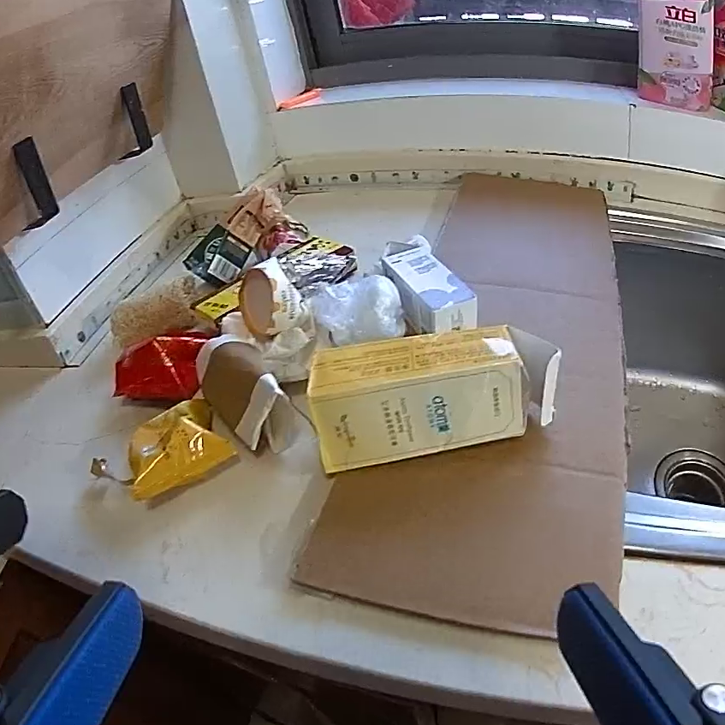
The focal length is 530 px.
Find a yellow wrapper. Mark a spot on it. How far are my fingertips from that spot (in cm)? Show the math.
Where the fingertips would meet: at (353, 580), depth: about 12.9 cm
Yellow wrapper: at (173, 448), depth: about 30.2 cm
Forward = object depth - fingertip depth = 30.2 - 12.9 = 17.3 cm
Right of the fingertips: about -10.6 cm
Down from the fingertips: about -2.9 cm
Straight-line distance = sqrt(forward^2 + right^2 + down^2) = sqrt(17.3^2 + (-10.6)^2 + (-2.9)^2) = 20.5 cm
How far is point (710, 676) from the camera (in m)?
0.186
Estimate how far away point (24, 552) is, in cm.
31.7
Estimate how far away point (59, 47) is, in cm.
28.8
